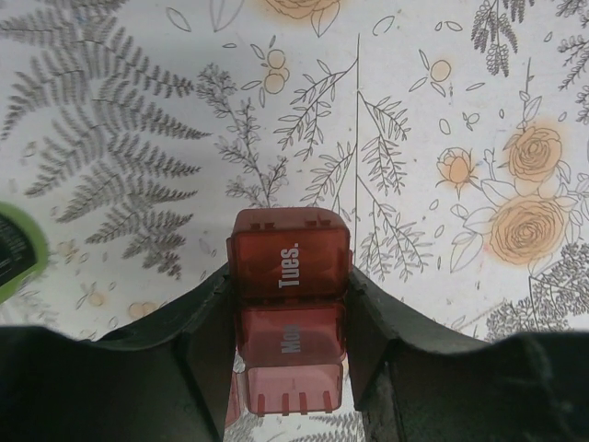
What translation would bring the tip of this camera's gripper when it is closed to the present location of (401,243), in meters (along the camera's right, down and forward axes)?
(0.059, -0.009, 0.046)

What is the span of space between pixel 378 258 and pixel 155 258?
0.406 ft

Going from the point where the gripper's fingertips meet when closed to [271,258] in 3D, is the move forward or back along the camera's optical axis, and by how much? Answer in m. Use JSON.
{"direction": "back", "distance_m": 0.034}

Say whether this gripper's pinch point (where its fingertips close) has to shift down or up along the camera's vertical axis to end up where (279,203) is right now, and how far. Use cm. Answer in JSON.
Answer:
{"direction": "up", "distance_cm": 3.0}

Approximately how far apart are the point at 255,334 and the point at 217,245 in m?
0.08

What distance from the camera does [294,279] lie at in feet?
0.39

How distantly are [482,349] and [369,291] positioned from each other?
6.8cm

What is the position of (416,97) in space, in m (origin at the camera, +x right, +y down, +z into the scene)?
(0.057, -0.060, 0.169)

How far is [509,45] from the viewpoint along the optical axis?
0.16 m

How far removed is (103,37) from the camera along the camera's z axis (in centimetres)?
16.0

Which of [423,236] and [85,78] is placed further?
[423,236]

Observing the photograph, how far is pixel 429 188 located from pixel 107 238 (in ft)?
0.57

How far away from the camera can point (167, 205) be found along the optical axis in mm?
188

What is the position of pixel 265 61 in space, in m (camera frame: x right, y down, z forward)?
(-0.014, -0.075, 0.164)

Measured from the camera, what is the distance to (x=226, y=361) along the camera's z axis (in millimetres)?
114

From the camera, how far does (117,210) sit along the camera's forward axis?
0.19 meters

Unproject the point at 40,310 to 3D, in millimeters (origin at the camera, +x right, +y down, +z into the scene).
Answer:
(-151, 51, 210)

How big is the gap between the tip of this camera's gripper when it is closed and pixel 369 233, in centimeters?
6.2

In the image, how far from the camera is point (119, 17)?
0.16m

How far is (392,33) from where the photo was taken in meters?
0.16

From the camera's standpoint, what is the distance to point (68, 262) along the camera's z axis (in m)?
0.20

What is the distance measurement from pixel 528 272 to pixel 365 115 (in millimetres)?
130

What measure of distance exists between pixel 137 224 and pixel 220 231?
1.75 inches

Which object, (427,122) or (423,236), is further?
(423,236)

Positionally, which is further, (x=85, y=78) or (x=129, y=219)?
(x=129, y=219)
